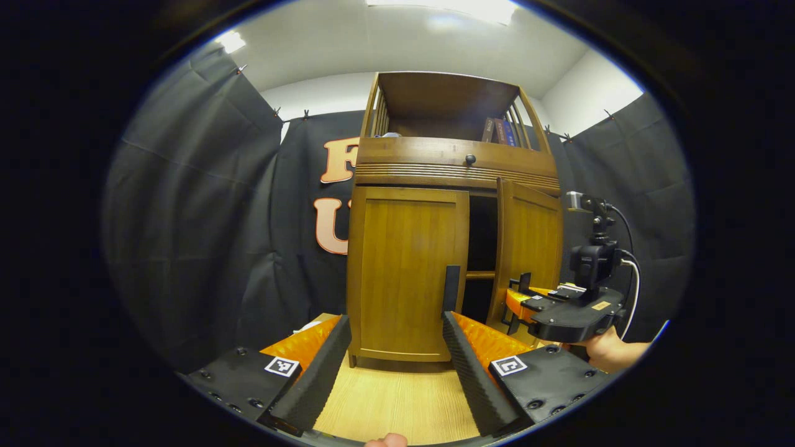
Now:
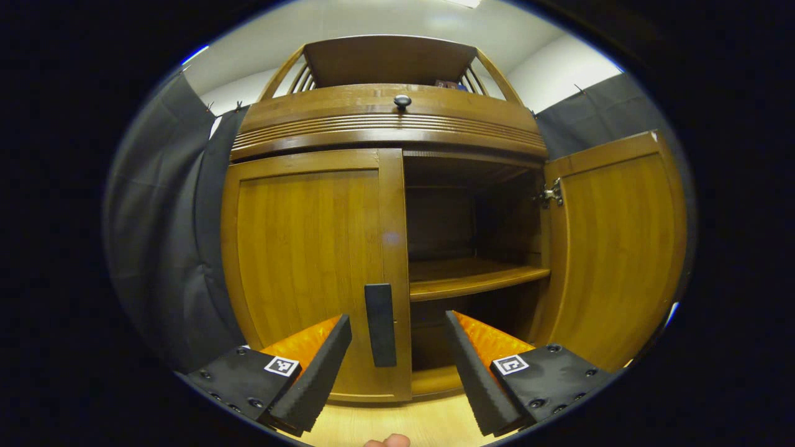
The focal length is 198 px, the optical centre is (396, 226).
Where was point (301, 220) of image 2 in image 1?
[410, 229]
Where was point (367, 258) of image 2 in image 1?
[445, 252]
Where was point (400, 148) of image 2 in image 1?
[468, 190]
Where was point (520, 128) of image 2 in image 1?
[542, 174]
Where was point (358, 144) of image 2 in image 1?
[444, 186]
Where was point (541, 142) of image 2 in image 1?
[556, 184]
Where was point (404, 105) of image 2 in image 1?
[471, 162]
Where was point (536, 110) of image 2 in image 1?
[571, 134]
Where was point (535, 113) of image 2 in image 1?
[570, 138]
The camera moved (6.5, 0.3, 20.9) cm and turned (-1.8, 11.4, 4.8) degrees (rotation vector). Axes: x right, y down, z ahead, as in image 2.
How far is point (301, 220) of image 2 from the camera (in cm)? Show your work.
In image 1: (410, 229)
Lens distortion: too large to triangulate
Estimated depth ≈ 23.6 cm
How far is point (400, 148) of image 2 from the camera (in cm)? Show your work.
In image 1: (468, 190)
Lens distortion: too large to triangulate
Estimated depth ≈ 25.8 cm
